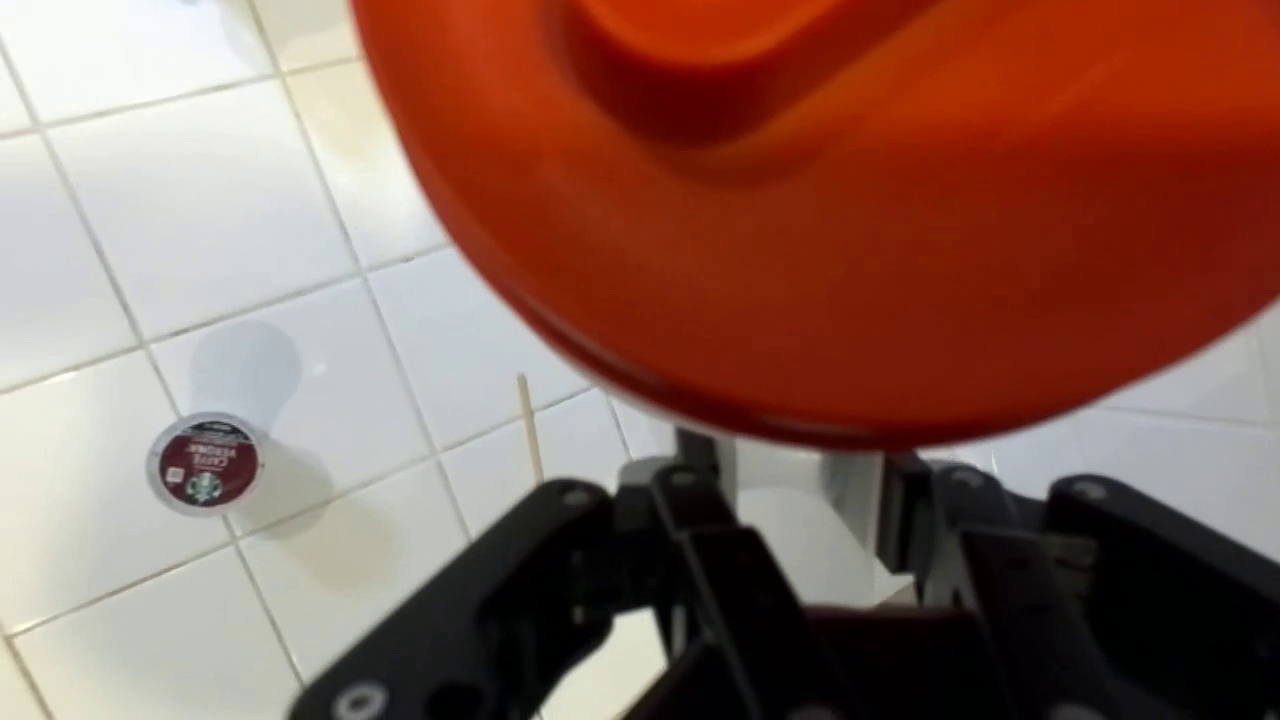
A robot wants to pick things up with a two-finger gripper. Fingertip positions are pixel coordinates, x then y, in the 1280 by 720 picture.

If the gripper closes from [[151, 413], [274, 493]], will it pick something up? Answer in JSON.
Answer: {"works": true}

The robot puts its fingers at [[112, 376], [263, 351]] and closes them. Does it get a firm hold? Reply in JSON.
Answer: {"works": false, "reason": "misses"}

